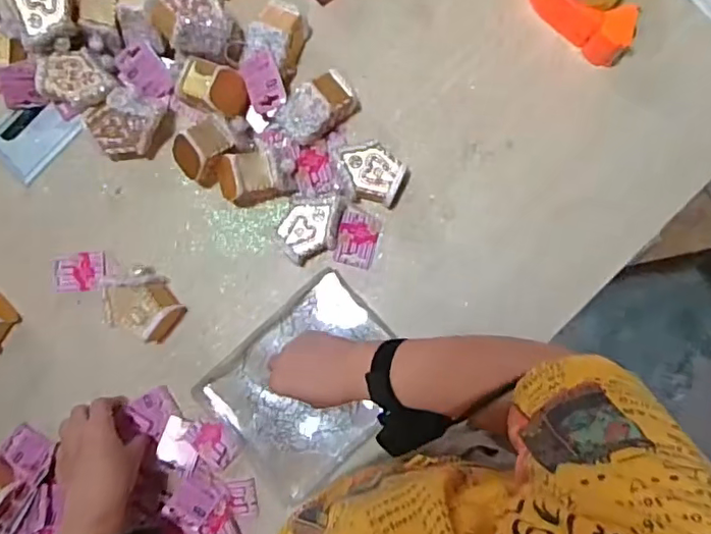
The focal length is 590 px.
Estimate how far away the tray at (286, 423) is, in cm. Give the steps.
Edge pixels: (246, 450), (386, 325)
Physical span ≈ 21.5 cm
Span in pixels = √((386 - 246)² + (450 - 325)²) = 188 px
Depth = focal length · physical span / span in pixels = 590 · 21.5 / 188 = 67.5 cm
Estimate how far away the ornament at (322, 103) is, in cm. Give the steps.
Edge pixels: (282, 131), (348, 83)
Physical span ≈ 9.1 cm
Span in pixels = √((348 - 282)² + (131 - 83)²) = 82 px
Depth = focal length · physical span / span in pixels = 590 · 9.1 / 82 = 65.5 cm
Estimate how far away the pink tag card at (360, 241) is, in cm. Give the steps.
Edge pixels: (364, 211), (350, 266)
Physical span ≈ 6.6 cm
Span in pixels = √((364 - 350)² + (266 - 211)²) = 57 px
Depth = focal length · physical span / span in pixels = 590 · 6.6 / 57 = 68.3 cm
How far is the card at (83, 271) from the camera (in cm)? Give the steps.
Edge pixels: (54, 271), (106, 271)
Physical span ≈ 6.1 cm
Span in pixels = 106 - 54 = 52 px
Depth = focal length · physical span / span in pixels = 590 · 6.1 / 52 = 69.2 cm
